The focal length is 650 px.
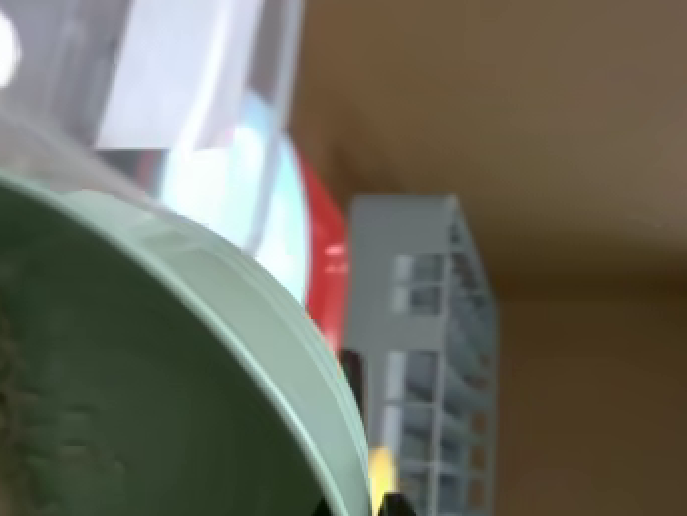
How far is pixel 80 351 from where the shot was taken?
0.12m

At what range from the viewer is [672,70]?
0.61 meters

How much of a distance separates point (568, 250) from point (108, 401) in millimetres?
937

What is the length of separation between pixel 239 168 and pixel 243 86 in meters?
0.04

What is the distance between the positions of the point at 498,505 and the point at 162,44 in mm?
1030

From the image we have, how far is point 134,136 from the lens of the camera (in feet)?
0.85

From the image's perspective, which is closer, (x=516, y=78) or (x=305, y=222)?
(x=305, y=222)

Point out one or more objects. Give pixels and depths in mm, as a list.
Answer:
- bowl [190, 415]: 123 mm

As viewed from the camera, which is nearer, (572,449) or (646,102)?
(646,102)

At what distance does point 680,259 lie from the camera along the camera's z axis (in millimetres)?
991

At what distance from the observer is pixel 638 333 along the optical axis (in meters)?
1.13

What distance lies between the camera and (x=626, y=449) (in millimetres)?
1066

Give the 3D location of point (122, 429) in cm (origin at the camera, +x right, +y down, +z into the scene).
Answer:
(-4.4, 3.4, 12.8)

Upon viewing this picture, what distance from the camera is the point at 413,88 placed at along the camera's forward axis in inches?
25.93

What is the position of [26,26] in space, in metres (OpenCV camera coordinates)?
(-0.125, -0.091, 0.265)

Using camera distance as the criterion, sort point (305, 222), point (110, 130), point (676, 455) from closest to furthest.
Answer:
point (110, 130) < point (305, 222) < point (676, 455)

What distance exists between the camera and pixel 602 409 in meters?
1.10

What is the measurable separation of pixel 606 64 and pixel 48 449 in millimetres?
605
